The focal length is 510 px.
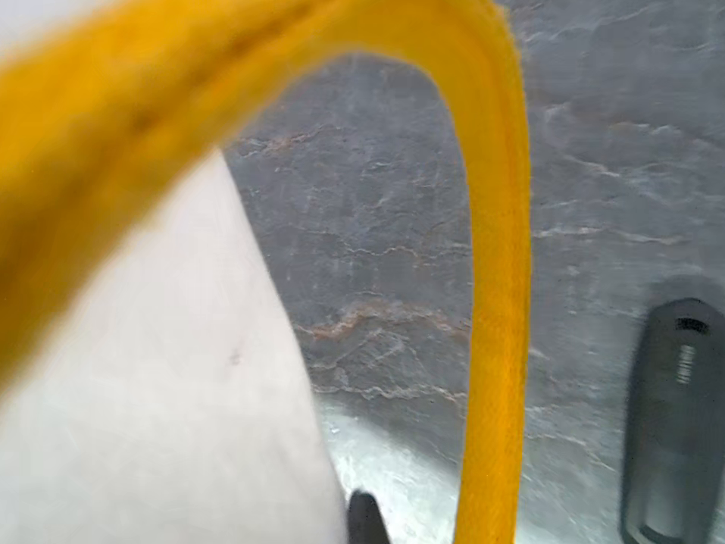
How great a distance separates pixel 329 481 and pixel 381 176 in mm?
200

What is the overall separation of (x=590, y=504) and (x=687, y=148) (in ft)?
0.445

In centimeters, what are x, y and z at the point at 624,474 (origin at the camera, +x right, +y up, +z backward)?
(9.8, -7.0, -20.2)

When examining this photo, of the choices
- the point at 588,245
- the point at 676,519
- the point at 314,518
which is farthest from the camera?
the point at 588,245

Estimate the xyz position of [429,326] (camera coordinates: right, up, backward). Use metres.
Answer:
(0.031, -0.023, -0.245)

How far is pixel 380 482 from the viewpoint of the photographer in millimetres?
252

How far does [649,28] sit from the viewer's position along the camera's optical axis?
0.210m

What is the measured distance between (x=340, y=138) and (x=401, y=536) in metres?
0.188

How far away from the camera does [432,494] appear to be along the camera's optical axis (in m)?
0.241

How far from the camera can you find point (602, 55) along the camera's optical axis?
21.8 cm

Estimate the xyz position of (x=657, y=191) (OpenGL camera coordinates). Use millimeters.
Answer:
(116, 30, -207)

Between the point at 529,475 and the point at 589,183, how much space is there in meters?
0.117

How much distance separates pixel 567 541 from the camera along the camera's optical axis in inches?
8.49

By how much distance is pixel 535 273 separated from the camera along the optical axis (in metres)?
0.226

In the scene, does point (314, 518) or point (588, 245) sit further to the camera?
point (588, 245)

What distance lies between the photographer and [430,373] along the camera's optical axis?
24.4cm

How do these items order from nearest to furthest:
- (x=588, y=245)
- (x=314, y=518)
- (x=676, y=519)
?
(x=314, y=518) → (x=676, y=519) → (x=588, y=245)

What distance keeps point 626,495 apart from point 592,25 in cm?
17.8

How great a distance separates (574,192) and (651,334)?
61 millimetres

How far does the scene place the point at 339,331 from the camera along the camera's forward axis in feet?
0.882

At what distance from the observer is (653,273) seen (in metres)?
0.206
